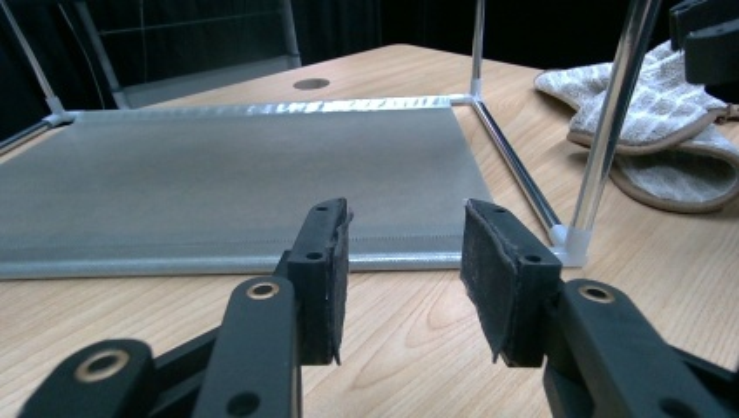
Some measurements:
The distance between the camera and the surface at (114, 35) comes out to 55.7 in.
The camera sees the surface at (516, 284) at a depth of 2.9 in.
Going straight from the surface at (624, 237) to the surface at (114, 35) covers 69.4 in.
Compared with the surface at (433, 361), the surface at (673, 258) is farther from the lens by 1.8 in.
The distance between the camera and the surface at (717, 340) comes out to 6.6 in.
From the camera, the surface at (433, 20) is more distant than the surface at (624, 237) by 45.6 in.
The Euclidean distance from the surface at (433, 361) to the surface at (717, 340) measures 5.0 in.
